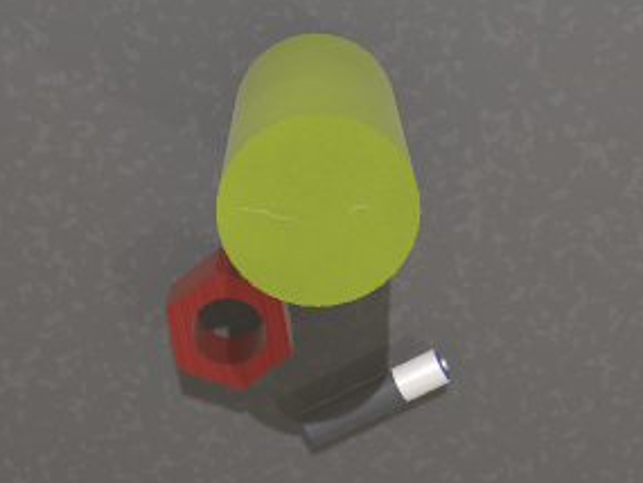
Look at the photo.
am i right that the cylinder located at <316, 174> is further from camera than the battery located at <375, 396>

no

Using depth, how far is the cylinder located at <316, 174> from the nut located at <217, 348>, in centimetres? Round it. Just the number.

10

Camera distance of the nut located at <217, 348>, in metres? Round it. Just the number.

0.33

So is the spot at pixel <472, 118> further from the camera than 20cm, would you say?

yes

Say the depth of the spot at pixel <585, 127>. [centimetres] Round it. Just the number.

32

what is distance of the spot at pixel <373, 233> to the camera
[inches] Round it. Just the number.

10

